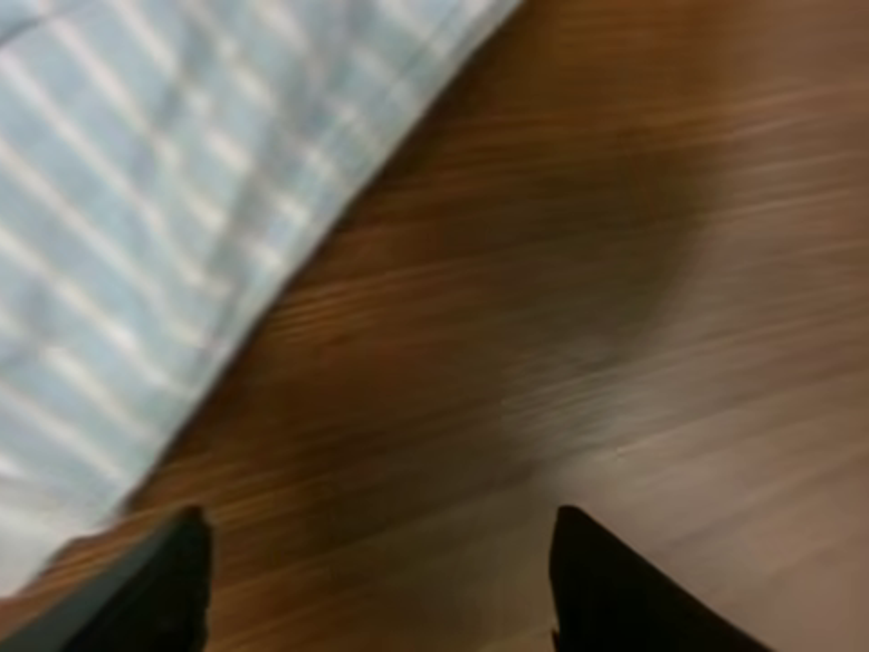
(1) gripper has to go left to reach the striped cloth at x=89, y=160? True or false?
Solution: True.
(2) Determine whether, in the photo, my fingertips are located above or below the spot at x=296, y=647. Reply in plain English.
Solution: In the photo, the fingertips are above the spot at x=296, y=647.
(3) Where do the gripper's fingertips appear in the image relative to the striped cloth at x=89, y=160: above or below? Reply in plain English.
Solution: The gripper's fingertips appear below the striped cloth at x=89, y=160 in the image.
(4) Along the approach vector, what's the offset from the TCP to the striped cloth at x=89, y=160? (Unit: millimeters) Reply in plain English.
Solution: The approach-axis offset between the TCP and the striped cloth at x=89, y=160 is 23 mm.
